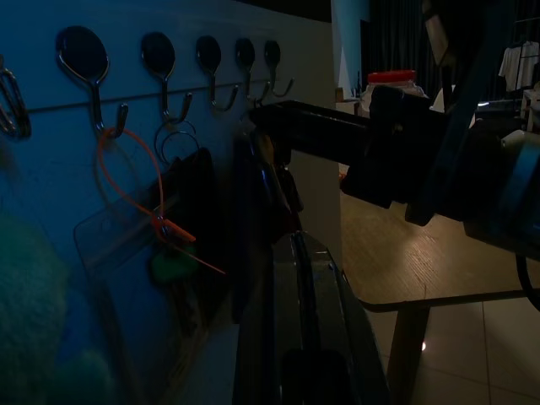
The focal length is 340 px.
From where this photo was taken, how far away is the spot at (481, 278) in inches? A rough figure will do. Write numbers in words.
Eighteen inches
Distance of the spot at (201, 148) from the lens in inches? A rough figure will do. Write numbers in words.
Seven inches
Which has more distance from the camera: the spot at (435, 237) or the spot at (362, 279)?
The spot at (435, 237)
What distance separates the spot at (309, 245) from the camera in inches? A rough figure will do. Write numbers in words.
Four inches
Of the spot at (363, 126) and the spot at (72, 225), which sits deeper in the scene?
The spot at (363, 126)
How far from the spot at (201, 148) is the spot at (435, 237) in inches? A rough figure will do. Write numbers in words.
Twenty inches
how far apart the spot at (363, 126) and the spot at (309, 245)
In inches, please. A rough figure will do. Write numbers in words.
Four inches
